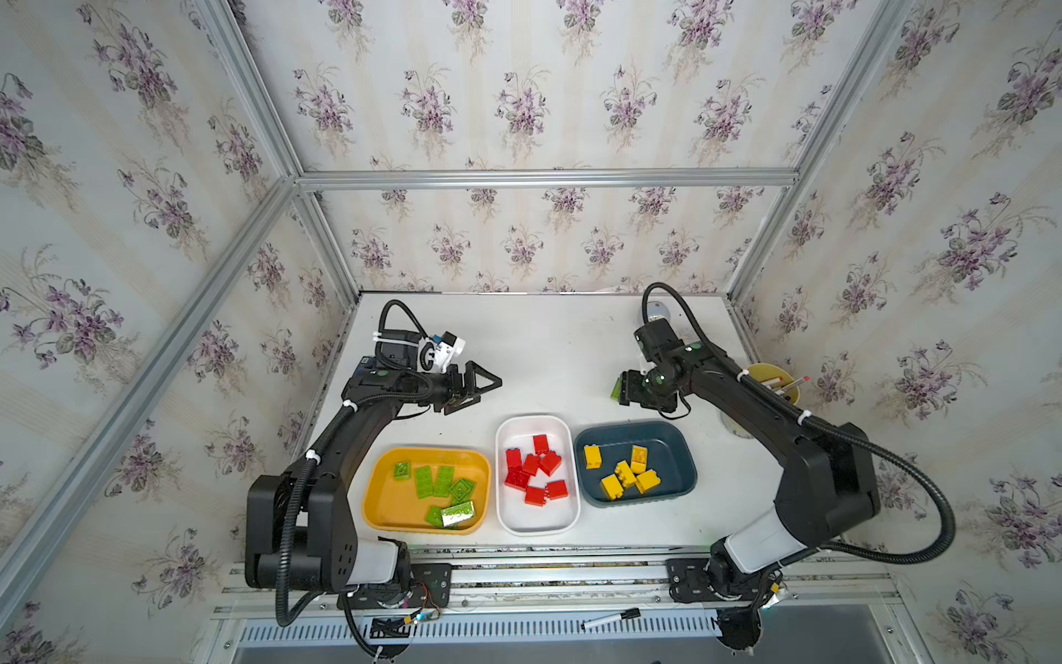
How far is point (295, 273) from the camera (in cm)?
98.4
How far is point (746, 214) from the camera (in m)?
1.093
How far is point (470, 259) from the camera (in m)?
1.204
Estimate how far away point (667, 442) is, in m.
0.919
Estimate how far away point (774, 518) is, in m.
0.526
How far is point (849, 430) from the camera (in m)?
0.464
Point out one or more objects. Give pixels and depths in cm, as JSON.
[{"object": "long green lego brick", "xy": [424, 475], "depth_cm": 86.6}, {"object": "white plastic tray", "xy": [537, 455], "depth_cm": 89.9}, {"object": "yellow plastic tray", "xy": [391, 504], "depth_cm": 83.3}]
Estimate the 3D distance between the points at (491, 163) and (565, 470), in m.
0.760
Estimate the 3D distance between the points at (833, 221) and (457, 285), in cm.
98.2
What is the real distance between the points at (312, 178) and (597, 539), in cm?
105.0
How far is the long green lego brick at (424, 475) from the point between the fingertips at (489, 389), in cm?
24.8
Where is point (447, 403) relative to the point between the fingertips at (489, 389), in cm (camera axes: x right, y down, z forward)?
-6.7, 1.3, -8.0
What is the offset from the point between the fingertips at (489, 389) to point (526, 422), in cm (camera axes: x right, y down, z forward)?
7.2, 8.6, 9.7
